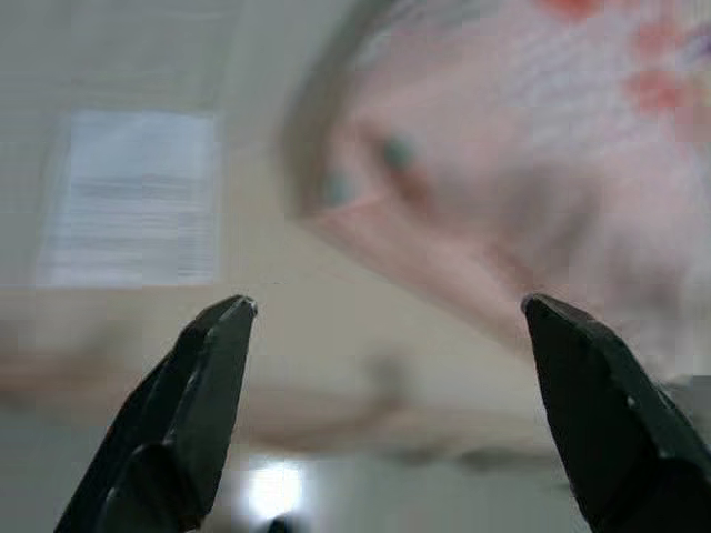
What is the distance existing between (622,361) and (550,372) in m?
0.021

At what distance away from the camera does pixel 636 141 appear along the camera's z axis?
37.9cm

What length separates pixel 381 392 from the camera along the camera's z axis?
0.370m

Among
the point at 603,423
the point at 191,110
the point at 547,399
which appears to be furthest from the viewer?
the point at 191,110

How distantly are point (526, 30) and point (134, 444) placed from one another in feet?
1.403

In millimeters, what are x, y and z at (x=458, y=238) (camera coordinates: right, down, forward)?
(87, -24, 398)

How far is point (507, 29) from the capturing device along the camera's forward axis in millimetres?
378

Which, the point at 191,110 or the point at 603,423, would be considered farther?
the point at 191,110

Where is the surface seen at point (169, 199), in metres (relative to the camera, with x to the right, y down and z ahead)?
(-0.154, -0.054, 0.368)

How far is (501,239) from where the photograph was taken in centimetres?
38.0

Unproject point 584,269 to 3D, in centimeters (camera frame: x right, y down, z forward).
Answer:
(18.6, 0.3, 37.0)

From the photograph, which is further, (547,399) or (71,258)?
(71,258)

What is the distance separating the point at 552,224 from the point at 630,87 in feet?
0.526

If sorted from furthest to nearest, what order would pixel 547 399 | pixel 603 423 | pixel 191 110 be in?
pixel 191 110 → pixel 547 399 → pixel 603 423

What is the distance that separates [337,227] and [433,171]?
9.7 cm

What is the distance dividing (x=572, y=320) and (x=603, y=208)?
0.315m

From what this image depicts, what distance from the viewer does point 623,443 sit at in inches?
2.80

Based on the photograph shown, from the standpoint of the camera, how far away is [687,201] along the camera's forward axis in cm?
39.4

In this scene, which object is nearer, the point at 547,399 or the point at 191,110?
the point at 547,399

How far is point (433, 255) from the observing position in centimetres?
40.8

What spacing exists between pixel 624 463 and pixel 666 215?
1.254 ft

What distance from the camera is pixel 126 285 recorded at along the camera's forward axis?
1.076ft

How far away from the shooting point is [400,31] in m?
0.388
